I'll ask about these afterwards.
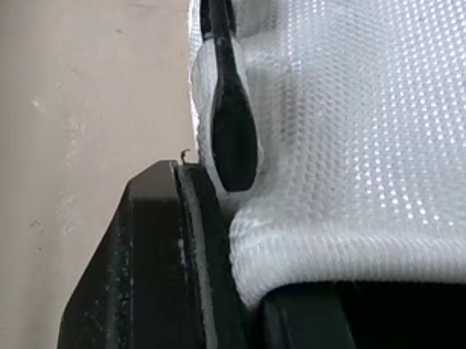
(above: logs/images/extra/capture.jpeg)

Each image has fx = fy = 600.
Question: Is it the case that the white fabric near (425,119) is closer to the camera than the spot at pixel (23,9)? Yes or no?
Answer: Yes

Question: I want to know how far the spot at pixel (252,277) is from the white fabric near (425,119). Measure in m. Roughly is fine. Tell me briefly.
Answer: 0.03 m or so.

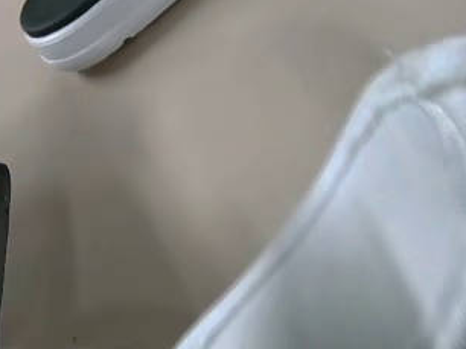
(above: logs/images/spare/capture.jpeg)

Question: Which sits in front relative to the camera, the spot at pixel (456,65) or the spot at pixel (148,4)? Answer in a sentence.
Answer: It looks like the spot at pixel (456,65) is nearer.

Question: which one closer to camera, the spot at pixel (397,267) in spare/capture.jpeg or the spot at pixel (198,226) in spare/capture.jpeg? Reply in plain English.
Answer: The spot at pixel (397,267) in spare/capture.jpeg, by the look of it.

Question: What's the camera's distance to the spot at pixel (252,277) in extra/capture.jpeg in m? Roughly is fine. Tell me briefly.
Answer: Approximately 0.06 m.

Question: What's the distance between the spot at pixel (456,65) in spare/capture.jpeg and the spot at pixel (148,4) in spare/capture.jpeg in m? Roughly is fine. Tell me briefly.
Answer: About 0.19 m apart.

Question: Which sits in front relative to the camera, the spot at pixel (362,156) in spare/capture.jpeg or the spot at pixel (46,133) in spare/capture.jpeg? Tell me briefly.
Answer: Going with the spot at pixel (362,156) in spare/capture.jpeg.

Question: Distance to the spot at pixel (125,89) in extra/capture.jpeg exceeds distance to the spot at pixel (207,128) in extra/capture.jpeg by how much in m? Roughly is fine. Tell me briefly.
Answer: 0.08 m behind.

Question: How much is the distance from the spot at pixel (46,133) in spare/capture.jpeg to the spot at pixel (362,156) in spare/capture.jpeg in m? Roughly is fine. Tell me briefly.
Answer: roughly 0.21 m

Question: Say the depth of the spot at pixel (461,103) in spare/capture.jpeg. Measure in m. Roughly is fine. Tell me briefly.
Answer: About 0.08 m from the camera.

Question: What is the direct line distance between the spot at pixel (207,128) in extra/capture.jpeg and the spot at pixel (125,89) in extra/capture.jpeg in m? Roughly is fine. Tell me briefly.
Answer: Looks like 0.08 m.

